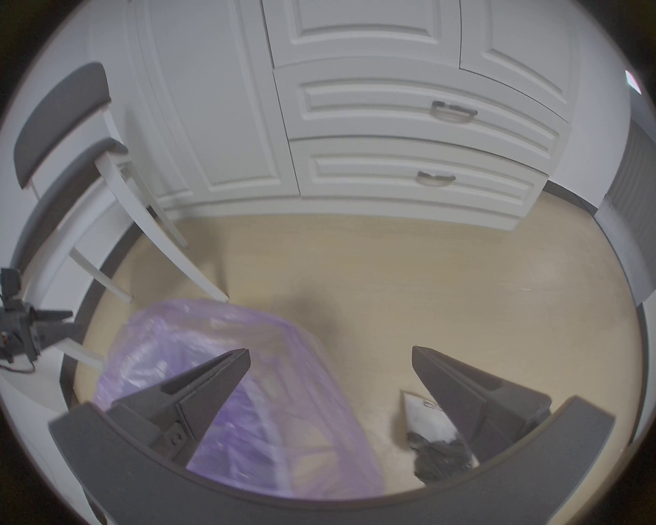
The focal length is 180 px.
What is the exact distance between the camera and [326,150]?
0.412m

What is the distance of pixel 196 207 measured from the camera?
65.5 cm

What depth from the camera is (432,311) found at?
366 mm

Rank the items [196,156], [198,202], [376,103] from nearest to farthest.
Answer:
[376,103] → [196,156] → [198,202]

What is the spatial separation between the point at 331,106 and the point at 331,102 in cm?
1.1

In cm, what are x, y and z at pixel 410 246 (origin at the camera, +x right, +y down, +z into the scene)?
(23.9, -4.8, 48.5)

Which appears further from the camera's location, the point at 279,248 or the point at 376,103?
the point at 279,248

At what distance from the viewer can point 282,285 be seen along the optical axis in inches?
17.70

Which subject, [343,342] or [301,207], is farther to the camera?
[301,207]

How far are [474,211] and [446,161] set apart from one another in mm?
219

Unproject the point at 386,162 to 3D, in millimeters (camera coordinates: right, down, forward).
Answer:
(155, -263, 414)

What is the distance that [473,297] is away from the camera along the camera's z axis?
14.52 inches

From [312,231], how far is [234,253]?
266mm

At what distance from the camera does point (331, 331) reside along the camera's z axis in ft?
1.210

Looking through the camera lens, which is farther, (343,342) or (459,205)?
(459,205)

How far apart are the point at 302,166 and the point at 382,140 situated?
0.737ft

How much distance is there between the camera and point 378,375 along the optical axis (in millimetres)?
304

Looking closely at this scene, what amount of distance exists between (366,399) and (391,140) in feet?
1.851

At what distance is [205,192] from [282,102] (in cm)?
45.6

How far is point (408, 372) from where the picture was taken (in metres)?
0.300

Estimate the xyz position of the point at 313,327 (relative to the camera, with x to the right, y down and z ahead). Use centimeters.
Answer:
(-3.2, 14.3, 37.8)

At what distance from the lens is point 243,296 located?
0.439 meters

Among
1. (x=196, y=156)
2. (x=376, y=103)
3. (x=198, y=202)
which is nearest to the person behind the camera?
(x=376, y=103)
